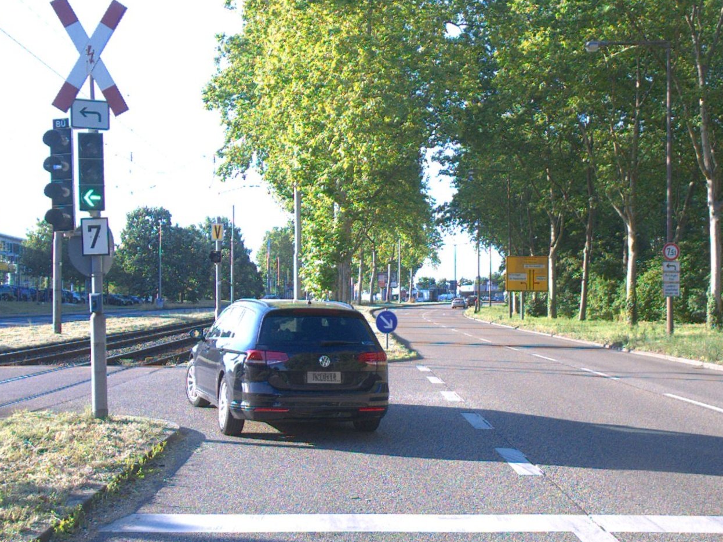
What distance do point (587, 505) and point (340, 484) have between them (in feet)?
6.57

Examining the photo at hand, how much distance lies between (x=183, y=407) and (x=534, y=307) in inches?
2613

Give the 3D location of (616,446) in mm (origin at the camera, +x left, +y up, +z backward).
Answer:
(-2710, -1778, -9877)

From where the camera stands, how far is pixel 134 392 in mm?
14856

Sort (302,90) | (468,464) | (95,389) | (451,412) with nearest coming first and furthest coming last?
1. (468,464)
2. (451,412)
3. (95,389)
4. (302,90)

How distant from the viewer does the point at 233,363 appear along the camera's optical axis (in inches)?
368

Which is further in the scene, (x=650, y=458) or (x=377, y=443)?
(x=377, y=443)

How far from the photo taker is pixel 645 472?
8387 millimetres

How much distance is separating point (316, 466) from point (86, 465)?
2148 millimetres

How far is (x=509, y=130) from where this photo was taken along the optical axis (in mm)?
59423

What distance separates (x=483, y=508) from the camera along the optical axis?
22.5 ft

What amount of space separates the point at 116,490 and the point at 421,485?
7.94ft

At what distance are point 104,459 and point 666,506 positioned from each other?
4.57m

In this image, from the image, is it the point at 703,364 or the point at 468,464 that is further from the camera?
the point at 703,364

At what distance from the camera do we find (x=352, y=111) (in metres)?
29.1

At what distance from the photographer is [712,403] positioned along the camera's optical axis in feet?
48.0

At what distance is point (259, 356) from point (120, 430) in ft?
5.29

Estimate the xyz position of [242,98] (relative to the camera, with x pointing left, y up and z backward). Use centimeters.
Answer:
(717, 994, -5684)

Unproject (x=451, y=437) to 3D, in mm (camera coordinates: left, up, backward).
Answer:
(-990, -1760, -10299)

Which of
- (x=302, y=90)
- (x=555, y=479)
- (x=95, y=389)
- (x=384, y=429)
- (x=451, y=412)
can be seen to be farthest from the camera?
(x=302, y=90)

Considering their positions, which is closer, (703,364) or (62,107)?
(62,107)

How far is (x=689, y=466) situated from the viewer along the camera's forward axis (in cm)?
872

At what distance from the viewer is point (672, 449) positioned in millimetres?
9744
